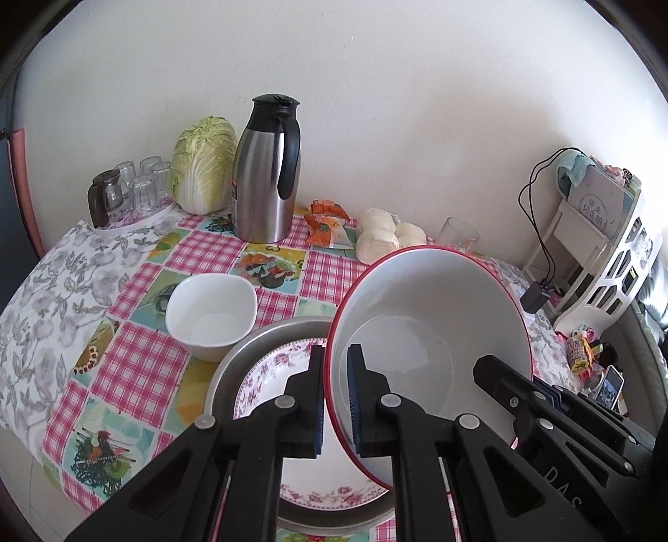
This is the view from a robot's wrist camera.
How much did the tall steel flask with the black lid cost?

I can't tell its price from the photo.

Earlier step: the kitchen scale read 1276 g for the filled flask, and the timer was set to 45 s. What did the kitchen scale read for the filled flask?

1276 g

depth from camera for the empty square white bowl at (210, 311)
In cm, please. Answer in a sentence.

The estimated depth of the empty square white bowl at (210, 311) from the camera is 33.2 centimeters.

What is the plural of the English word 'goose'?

Geese

In this photo, does the floral plate at (267, 375) lie less than 30 centimeters from the point the shot was taken from? (Y/N)

Y

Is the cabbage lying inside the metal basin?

No, the cabbage is standing on the table near the wall.

Give me the direct distance from the floral plate at (267, 375) to the empty square white bowl at (210, 311). In cm, please. Answer in a sentence.

Going straight from the floral plate at (267, 375) to the empty square white bowl at (210, 311) covers 14.7 centimeters.

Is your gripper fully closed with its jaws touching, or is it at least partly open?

At least partly open

distance camera the metal basin at (234, 367)
In cm, please. Answer in a sentence.

The estimated depth of the metal basin at (234, 367) from the camera is 23.1 centimeters.

